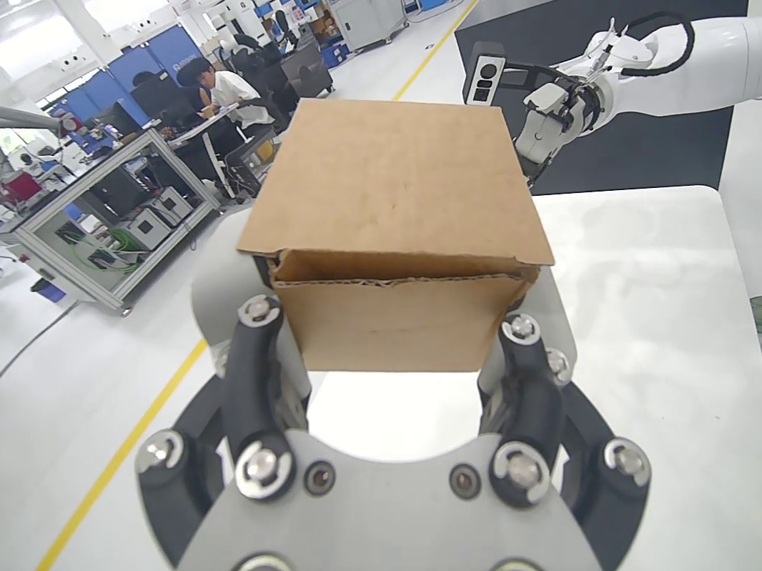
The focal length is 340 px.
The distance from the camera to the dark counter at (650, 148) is 106.7 cm.
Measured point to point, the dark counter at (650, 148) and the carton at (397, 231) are 131.6 cm apart.
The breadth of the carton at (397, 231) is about 8.5 cm.
